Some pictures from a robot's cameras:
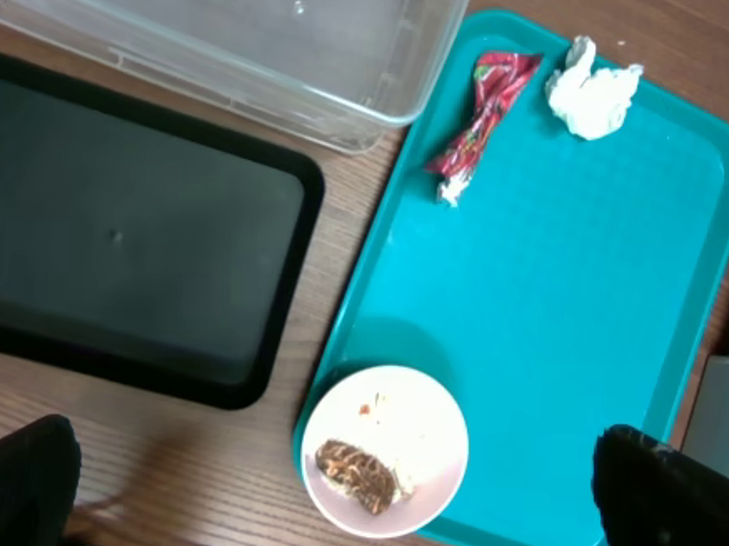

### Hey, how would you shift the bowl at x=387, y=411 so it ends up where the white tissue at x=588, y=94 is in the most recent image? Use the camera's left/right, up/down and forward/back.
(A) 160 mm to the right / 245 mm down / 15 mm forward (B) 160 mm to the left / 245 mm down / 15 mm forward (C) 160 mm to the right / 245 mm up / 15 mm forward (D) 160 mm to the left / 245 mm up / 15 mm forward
(C)

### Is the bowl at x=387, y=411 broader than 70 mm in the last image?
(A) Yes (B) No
(A)

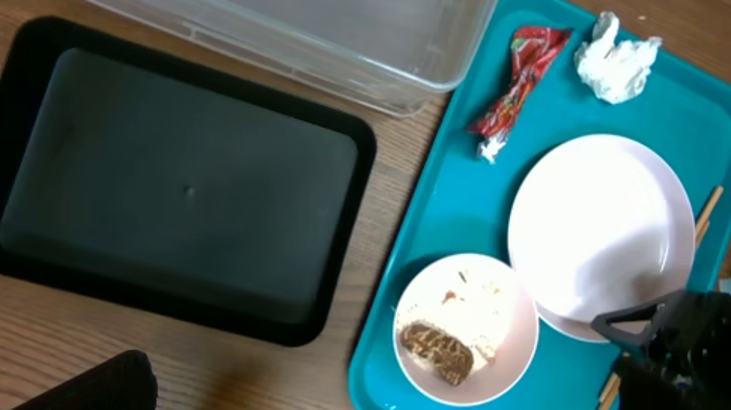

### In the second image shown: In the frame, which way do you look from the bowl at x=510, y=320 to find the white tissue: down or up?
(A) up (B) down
(A)

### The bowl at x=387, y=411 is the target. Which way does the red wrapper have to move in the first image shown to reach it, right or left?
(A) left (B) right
(A)

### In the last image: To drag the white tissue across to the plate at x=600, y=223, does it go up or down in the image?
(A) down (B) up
(A)

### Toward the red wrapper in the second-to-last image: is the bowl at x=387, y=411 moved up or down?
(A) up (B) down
(A)

